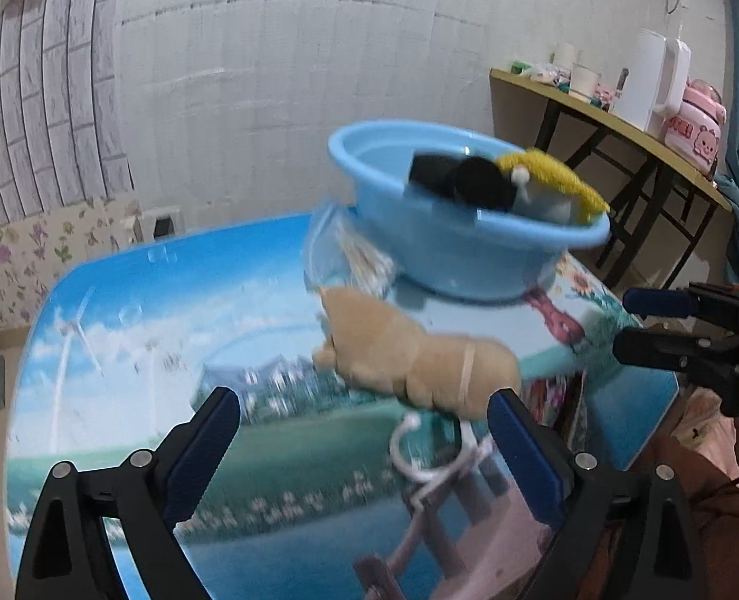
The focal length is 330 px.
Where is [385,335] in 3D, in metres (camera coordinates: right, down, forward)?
(0.008, 0.017, 0.160)

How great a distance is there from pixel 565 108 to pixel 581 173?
378 millimetres

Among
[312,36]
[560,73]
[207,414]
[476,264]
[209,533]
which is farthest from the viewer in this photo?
[560,73]

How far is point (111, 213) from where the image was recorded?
58.0 cm

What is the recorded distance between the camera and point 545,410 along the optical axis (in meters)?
0.15

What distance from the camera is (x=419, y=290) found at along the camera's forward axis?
26.1cm

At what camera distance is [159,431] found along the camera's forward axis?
14.7 centimetres

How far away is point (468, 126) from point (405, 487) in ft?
2.87

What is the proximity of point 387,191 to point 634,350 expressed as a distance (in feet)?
0.52

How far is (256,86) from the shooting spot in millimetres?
534

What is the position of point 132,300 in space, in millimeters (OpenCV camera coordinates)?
(-196, 0, 216)

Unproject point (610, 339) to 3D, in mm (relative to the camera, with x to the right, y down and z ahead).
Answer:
(230, 38, 245)

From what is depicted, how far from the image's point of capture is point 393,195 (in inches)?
7.05

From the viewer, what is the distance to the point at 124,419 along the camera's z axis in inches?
5.74

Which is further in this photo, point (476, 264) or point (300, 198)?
point (300, 198)

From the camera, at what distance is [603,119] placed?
1.376 feet

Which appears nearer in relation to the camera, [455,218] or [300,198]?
[455,218]

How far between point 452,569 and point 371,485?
0.208ft

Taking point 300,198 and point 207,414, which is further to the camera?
point 300,198

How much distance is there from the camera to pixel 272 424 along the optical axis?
0.16 m

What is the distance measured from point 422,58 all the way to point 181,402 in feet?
2.60

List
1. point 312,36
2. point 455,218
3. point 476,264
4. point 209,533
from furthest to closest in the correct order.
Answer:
1. point 312,36
2. point 476,264
3. point 455,218
4. point 209,533

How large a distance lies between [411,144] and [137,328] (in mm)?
330
